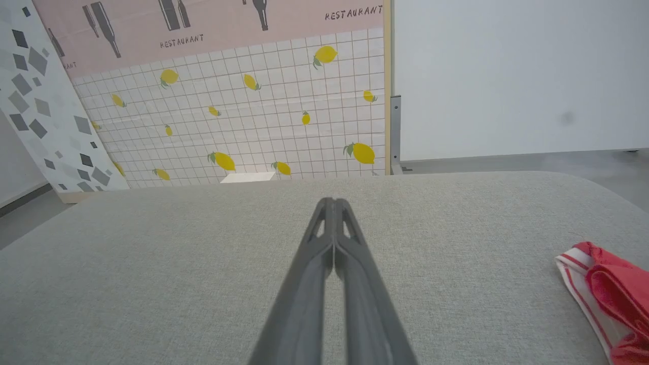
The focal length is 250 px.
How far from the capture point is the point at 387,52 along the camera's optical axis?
0.794 metres

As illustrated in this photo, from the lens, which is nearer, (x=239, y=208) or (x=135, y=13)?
(x=239, y=208)

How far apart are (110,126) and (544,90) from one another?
180.4cm

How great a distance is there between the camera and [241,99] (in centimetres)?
93.8

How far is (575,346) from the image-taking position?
0.611 ft

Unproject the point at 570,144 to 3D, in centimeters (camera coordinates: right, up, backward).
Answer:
(102.6, 15.6, -102.1)

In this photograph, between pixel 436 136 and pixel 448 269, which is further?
pixel 436 136

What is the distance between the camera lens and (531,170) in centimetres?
109.1

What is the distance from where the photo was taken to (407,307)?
23.1 centimetres

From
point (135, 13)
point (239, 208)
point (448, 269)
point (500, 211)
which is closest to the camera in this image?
point (448, 269)

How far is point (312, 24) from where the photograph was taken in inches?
30.97

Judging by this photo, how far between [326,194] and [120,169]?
1269 mm

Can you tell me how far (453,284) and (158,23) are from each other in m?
1.126

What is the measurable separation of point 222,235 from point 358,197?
0.698ft

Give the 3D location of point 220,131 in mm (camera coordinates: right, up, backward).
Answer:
(-426, 204, -1016)

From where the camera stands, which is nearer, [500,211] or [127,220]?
[500,211]

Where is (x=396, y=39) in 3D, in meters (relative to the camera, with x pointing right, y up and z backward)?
(0.265, 0.534, -0.931)

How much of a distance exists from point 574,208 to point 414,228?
0.727 ft

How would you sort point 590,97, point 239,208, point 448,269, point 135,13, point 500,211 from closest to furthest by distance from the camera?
1. point 448,269
2. point 500,211
3. point 239,208
4. point 135,13
5. point 590,97

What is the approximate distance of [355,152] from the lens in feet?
3.208

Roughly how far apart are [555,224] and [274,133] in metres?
0.873

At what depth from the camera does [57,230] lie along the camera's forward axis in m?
0.447

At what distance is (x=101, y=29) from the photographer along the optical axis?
0.872m
